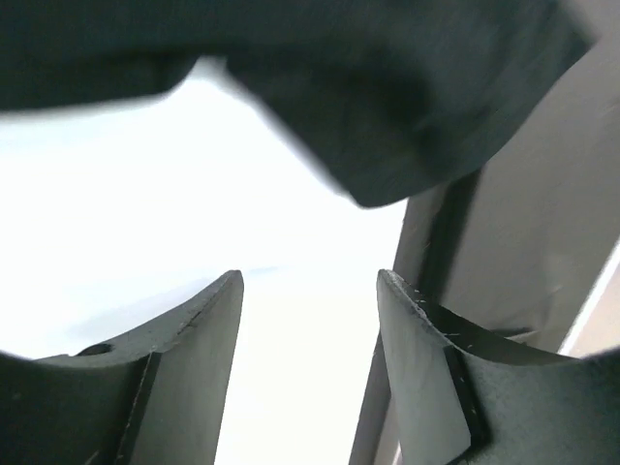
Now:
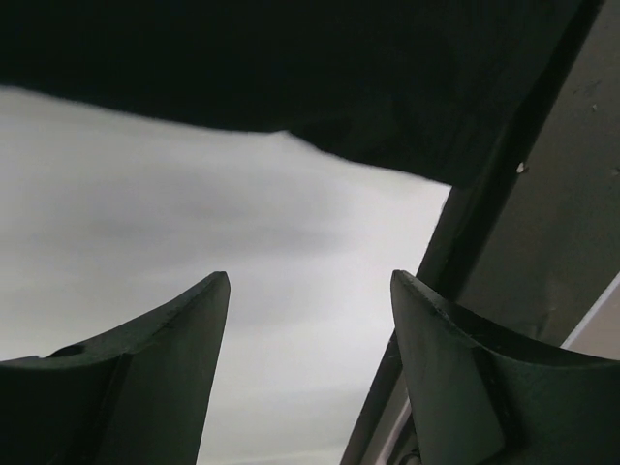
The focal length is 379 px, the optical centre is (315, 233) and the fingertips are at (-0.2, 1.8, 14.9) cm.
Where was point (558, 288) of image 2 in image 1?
[560, 263]
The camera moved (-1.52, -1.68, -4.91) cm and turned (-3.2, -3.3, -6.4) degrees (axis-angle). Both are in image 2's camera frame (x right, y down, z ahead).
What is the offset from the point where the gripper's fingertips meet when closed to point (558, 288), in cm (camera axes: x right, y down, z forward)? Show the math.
In image 1: (560, 263)
Lens distortion: small
Without the rotation = (560, 263) rotated by (3.2, 3.3, 6.4) degrees = (587, 272)
Disparity in x = 587 - 558 = 29 px
Pixels from centre = 587 - 315 = 272 px
Depth = (focal length * move right - pixels from centre * move ahead) / disparity = (379 * (-1.52) - 272 * (-4.91)) / 29 = (-576.08 - (-1335.52)) / 29 = 759.44 / 29 = 26.2 cm
Right of the camera = (x - centre x) * depth / focal length = (558 - 315) * 26.2 / 379 = 16.8 cm
Down from the camera = (y - centre y) * depth / focal length = (288 - 233) * 26.2 / 379 = 3.8 cm
From the fingertips = (right, down, depth) - fingertips = (16.8, 3.8, 26.2) - (-0.2, 1.8, 14.9) = (17.0, 2.0, 11.3) cm
Between the fingers? no
